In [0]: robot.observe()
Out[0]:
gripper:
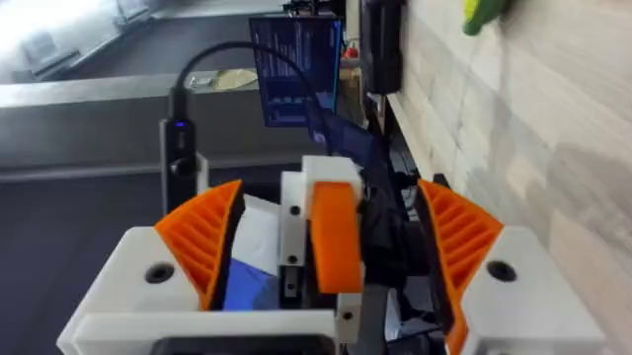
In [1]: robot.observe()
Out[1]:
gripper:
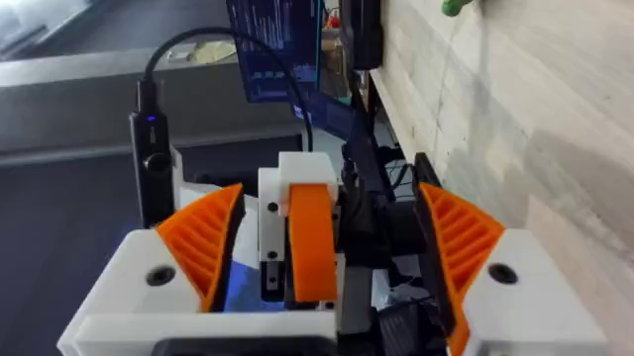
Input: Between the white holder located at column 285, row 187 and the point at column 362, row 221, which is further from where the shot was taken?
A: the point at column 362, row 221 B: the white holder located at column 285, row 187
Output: A
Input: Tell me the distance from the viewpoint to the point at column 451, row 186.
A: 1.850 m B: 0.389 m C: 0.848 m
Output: B
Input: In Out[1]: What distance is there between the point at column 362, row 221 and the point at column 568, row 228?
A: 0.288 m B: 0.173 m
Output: B
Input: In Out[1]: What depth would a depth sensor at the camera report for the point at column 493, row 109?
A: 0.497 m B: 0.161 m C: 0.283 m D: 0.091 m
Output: C
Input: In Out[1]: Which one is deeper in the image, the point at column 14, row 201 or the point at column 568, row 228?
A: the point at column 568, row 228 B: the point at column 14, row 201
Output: B
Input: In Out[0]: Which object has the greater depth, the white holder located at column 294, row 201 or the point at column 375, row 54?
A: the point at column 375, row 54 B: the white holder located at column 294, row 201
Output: A
